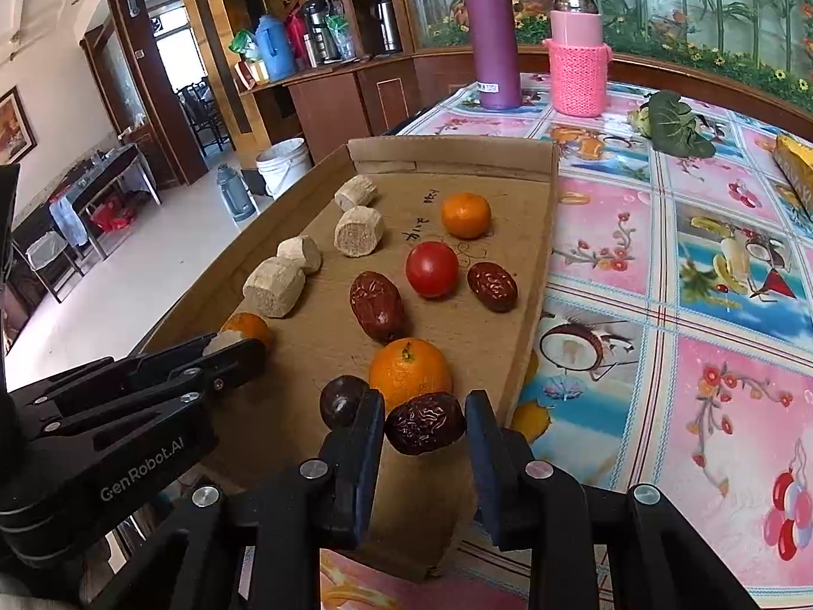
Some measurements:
width across the dark red date at (493,285) ... 0.8 in.
camera proximity the wrinkly date at (431,421) vs the pale chunk at (273,288) ... The wrinkly date.
lens-to-dark red date at (493,285) distance ... 7.3 in.
